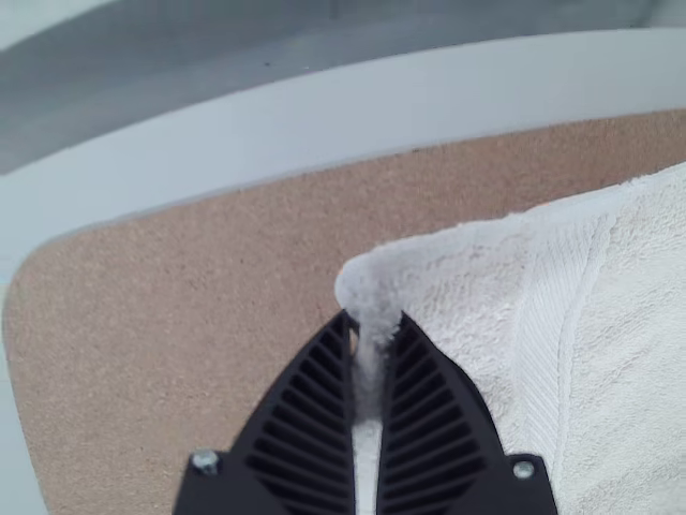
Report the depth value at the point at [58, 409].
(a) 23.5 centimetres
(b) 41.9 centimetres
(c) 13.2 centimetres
(a)
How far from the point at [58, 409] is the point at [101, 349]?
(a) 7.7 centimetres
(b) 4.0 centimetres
(b)
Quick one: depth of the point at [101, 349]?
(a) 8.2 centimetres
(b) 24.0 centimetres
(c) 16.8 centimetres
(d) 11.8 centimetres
(b)
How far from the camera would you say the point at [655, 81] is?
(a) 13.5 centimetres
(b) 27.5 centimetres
(b)
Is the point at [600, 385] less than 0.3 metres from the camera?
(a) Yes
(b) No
(a)
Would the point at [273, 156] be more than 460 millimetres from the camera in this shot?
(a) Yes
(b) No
(b)
